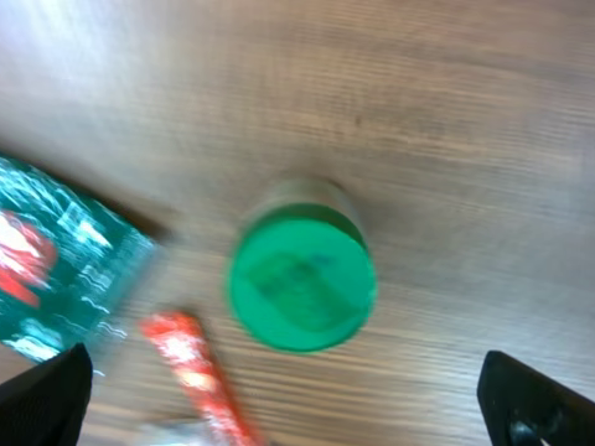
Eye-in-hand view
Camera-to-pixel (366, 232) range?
25 cm or so.
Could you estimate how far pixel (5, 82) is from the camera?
Its depth is about 23 cm.
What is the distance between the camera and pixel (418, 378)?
29 cm or so.
